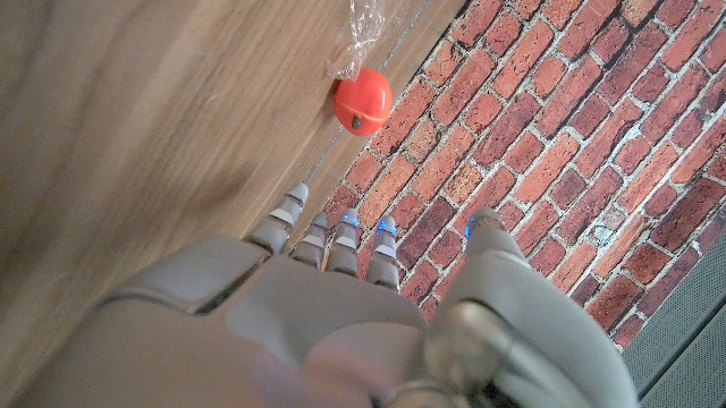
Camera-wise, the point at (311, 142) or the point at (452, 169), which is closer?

The point at (311, 142)

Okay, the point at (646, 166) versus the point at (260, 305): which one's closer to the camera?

The point at (260, 305)

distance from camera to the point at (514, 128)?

59.7 cm

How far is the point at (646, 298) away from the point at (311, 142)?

85.6 cm

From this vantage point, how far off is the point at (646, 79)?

59.1 cm

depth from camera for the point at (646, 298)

61.5 cm

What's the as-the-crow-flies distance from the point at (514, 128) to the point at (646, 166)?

33.6 cm

